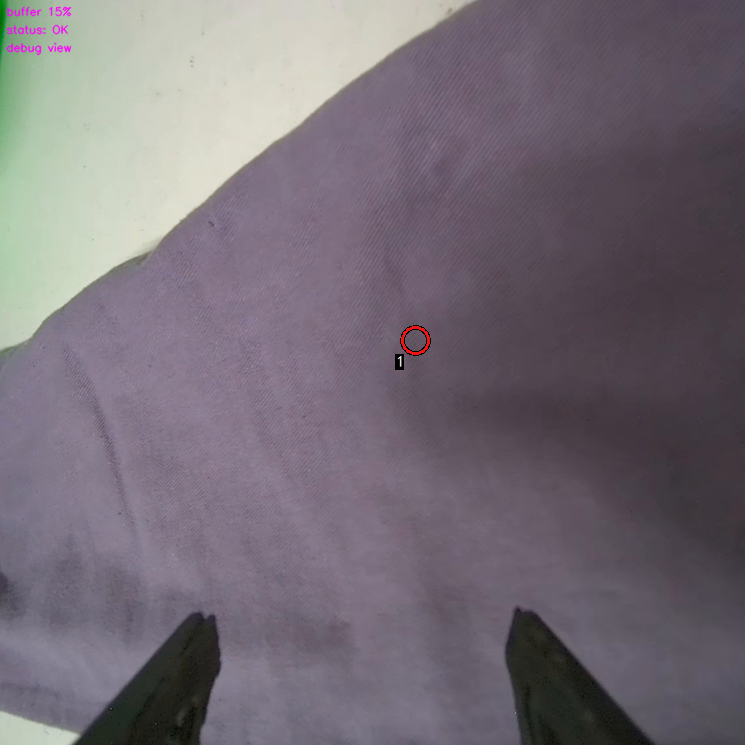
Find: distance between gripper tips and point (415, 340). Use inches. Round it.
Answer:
4 inches.
